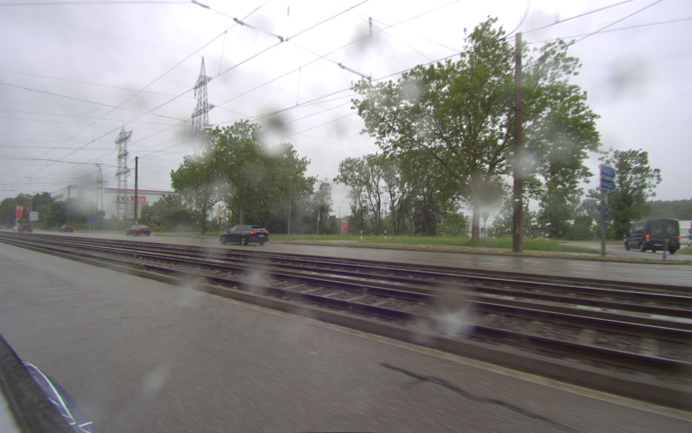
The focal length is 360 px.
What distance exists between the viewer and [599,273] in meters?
11.2

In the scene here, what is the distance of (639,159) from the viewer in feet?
180

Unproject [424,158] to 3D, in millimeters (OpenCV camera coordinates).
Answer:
(5805, -3849, 25033)

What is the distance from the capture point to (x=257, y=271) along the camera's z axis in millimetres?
11450

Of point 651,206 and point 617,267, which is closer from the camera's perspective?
point 617,267

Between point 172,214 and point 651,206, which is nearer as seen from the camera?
point 651,206

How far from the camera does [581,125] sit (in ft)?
61.6

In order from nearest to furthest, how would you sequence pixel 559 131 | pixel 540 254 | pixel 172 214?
pixel 540 254, pixel 559 131, pixel 172 214

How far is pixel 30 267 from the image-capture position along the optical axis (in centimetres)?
1280

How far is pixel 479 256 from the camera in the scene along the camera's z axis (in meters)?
19.5

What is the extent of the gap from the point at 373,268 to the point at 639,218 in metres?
59.2

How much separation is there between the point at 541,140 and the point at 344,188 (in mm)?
36787

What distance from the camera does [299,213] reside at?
2554 inches

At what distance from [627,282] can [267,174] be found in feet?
120

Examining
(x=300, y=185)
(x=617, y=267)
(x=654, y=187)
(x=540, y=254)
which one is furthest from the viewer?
(x=654, y=187)

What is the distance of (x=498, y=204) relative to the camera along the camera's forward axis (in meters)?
30.3

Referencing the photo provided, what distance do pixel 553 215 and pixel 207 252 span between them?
52594mm

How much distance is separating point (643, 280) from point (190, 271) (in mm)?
13590

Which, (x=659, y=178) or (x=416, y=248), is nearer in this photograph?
(x=416, y=248)

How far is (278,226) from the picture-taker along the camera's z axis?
69312 millimetres

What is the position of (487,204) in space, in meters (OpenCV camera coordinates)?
(11.84, -0.86, 29.06)

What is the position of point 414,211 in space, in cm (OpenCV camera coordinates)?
(1128, -49, 5517)

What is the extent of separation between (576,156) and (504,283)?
1442 cm
